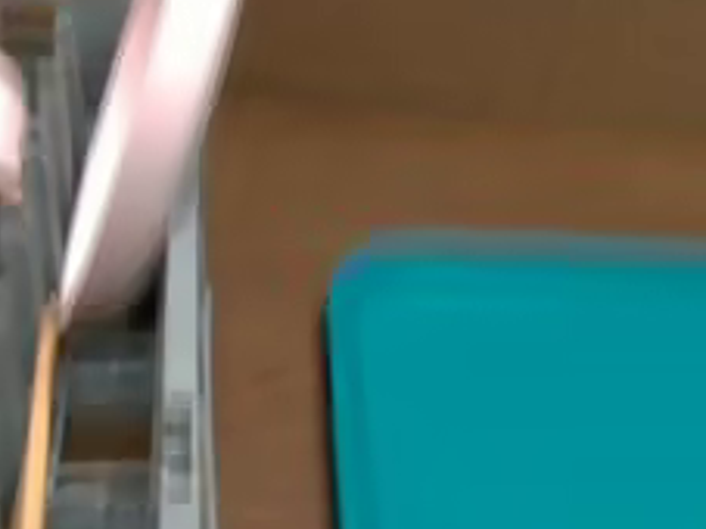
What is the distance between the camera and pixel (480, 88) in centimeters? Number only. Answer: 64.0
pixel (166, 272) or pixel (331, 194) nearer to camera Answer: pixel (166, 272)
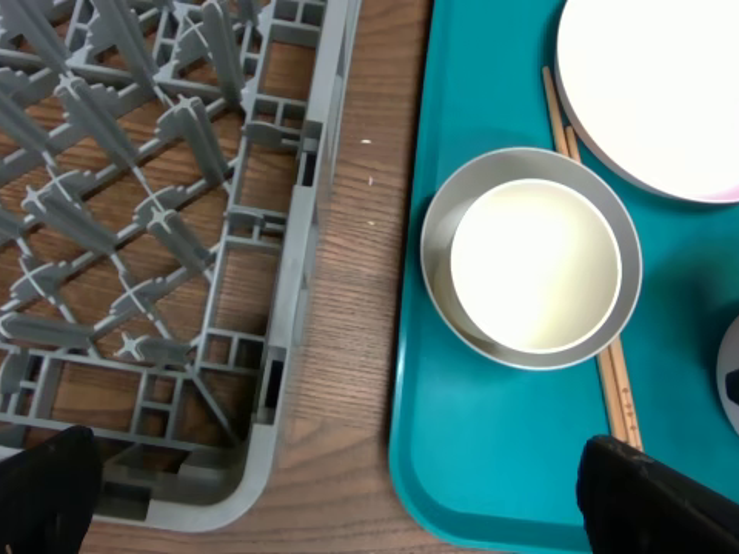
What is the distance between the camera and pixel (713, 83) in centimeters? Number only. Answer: 35.0
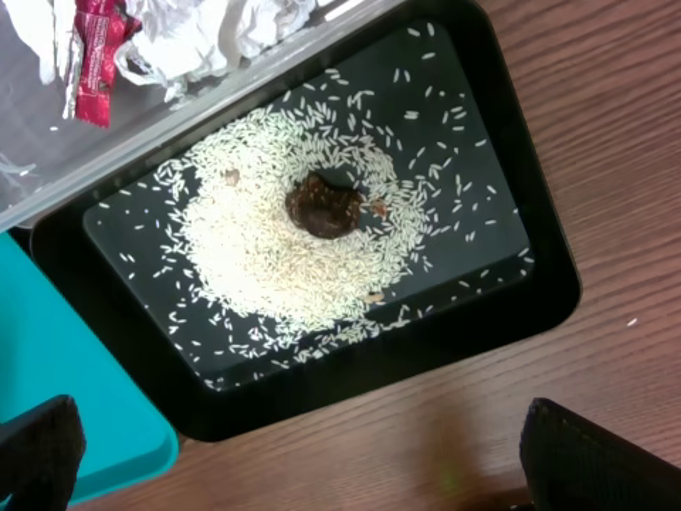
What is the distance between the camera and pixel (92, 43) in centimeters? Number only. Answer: 20.6
